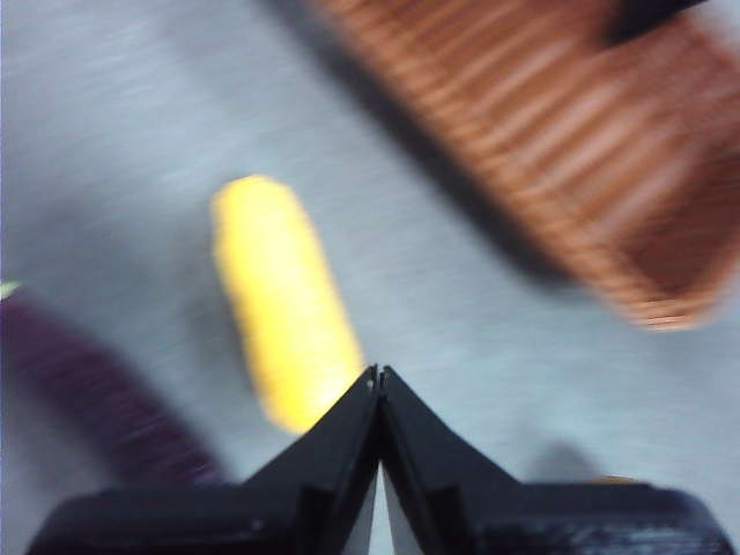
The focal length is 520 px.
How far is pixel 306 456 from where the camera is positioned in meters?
0.087

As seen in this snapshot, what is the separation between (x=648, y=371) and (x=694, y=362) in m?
0.036

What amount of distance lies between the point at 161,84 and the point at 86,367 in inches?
6.75

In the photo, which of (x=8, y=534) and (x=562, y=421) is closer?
(x=8, y=534)

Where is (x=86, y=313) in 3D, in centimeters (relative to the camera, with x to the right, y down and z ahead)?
(-14.6, 1.8, 26.3)

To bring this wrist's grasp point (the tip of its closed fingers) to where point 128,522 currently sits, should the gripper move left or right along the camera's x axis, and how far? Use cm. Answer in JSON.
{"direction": "left", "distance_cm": 2.5}

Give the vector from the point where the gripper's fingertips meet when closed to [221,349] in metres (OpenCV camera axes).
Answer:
(-0.081, 0.010, 0.139)

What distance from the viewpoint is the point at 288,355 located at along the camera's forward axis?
24.2 cm

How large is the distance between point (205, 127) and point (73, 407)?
16.9cm

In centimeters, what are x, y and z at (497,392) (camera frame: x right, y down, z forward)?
(6.7, 6.4, 29.6)

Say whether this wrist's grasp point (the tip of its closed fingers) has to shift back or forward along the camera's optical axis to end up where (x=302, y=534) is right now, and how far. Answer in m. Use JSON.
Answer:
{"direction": "back", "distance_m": 0.077}

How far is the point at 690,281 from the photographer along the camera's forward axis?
0.945 ft

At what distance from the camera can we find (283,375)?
24.1cm

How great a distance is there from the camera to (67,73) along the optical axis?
305 mm

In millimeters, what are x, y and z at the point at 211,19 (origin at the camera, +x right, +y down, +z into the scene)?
(-108, -168, 341)

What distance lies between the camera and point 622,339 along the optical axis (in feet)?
1.068

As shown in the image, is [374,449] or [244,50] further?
[244,50]

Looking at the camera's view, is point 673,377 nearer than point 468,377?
No

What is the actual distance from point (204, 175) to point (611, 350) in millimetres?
264

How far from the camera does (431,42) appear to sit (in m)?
0.365

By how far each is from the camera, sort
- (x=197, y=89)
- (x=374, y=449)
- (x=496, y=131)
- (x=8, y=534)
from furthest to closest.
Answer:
(x=496, y=131), (x=197, y=89), (x=8, y=534), (x=374, y=449)

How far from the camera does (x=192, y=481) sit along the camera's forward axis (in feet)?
0.760

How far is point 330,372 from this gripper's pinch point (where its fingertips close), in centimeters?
11.3

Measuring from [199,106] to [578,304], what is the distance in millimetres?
261

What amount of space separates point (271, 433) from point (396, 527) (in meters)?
0.172

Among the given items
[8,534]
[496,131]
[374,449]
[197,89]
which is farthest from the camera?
[496,131]

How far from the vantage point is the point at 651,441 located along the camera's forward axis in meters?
0.306
